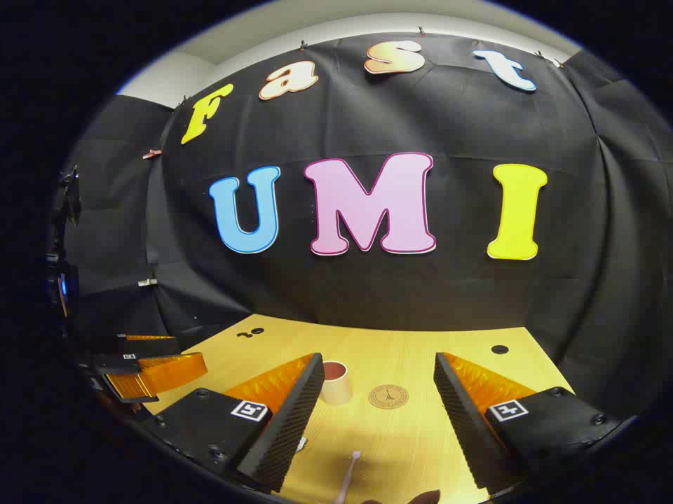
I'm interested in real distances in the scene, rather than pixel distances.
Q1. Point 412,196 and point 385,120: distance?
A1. around 25.6 centimeters

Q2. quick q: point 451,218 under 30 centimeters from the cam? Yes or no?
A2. no

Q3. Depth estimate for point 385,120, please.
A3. around 50.2 centimeters

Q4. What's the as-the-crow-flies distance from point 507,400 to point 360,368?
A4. around 53.0 centimeters

